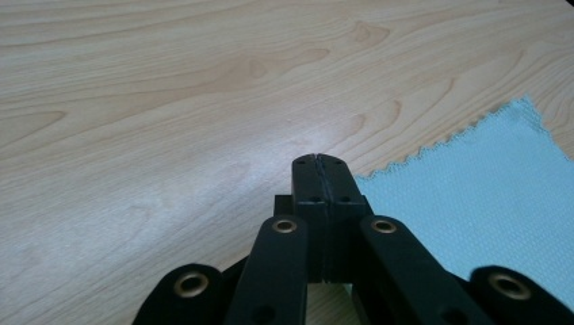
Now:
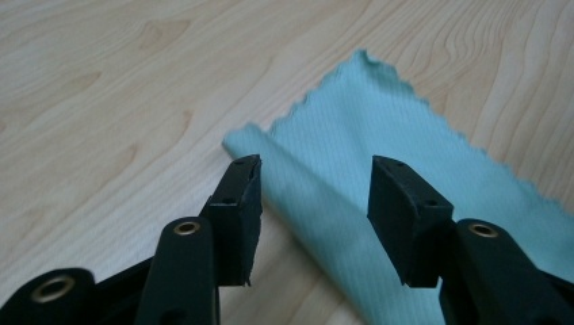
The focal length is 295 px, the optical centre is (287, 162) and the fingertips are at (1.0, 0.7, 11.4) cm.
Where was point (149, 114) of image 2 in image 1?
[370, 94]
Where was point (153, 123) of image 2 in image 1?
[374, 102]
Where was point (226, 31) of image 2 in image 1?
[417, 47]
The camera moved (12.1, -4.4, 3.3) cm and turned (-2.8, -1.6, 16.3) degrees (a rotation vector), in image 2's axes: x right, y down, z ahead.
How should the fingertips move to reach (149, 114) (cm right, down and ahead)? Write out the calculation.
Same point in image 1: (370, 94)
Lens distortion: small
With the camera's turn undone = (370, 94) rotated by (2.8, 1.6, -16.3) degrees = (355, 56)
Parallax in x = 355 - 149 = 206 px
Pixels from centre = 355 - 287 = 68 px
Depth = (focal length * move right - pixels from centre * move ahead) / parallax = (295 * 12.1 - 68 * 3.3) / 206 = (3569.5 - 224.4) / 206 = 3345.1 / 206 = 16.2 cm
Right of the camera = (x - centre x) * depth / focal length = (149 - 287) * 16.2 / 295 = -7.6 cm
Down from the camera = (y - centre y) * depth / focal length = (114 - 162) * 16.2 / 295 = -2.6 cm
Offset = (right, down, depth) - fingertips = (-7.6, -2.6, 16.2) - (1.0, 0.7, 11.4) = (-8.6, -3.3, 4.8) cm
Would closing now pinch that exact spot? no
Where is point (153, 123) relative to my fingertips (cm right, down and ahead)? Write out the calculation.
Same point in image 1: (374, 102)
Lens distortion: small
With the camera's turn undone = (374, 102) rotated by (2.8, 1.6, -16.3) degrees = (361, 63)
Parallax in x = 361 - 153 = 208 px
Pixels from centre = 361 - 287 = 74 px
Depth = (focal length * move right - pixels from centre * move ahead) / parallax = (295 * 12.1 - 74 * 3.3) / 208 = (3569.5 - 244.2) / 208 = 3325.3 / 208 = 16.0 cm
Right of the camera = (x - centre x) * depth / focal length = (153 - 287) * 16.0 / 295 = -7.3 cm
Down from the camera = (y - centre y) * depth / focal length = (123 - 162) * 16.0 / 295 = -2.1 cm
Offset = (right, down, depth) - fingertips = (-7.3, -2.1, 16.0) - (1.0, 0.7, 11.4) = (-8.3, -2.8, 4.6) cm
Would closing now pinch that exact spot? no
